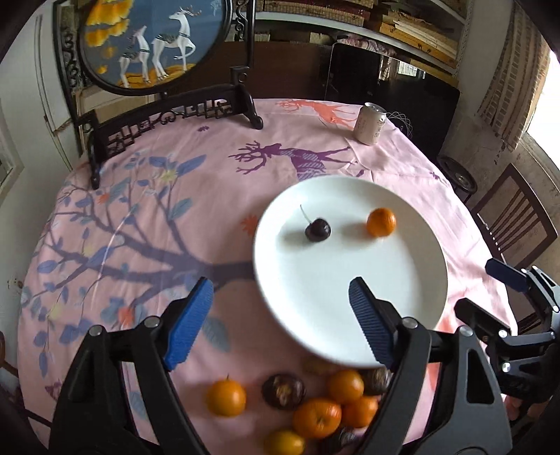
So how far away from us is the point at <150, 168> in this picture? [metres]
0.328 metres.
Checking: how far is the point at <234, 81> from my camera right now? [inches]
15.3 inches.
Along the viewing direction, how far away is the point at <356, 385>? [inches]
5.6 inches.
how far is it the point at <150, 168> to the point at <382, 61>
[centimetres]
118.2 centimetres.
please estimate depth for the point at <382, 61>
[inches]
31.8 inches.
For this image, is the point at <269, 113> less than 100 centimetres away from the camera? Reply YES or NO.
YES.
